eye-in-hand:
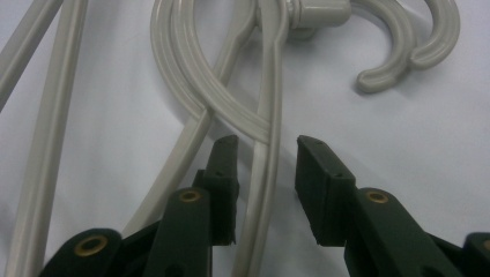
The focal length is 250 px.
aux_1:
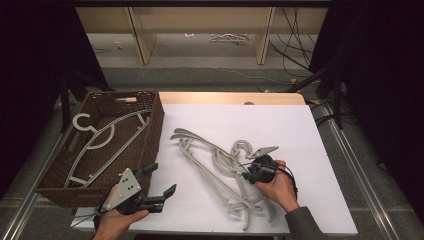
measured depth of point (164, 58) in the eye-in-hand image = 121 millimetres
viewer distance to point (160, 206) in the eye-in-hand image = 96 millimetres
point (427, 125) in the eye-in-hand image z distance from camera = 117 millimetres
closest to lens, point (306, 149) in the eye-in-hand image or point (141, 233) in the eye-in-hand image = point (141, 233) in the eye-in-hand image
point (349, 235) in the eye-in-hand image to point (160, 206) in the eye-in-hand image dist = 67 millimetres
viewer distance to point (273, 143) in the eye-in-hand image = 95 millimetres
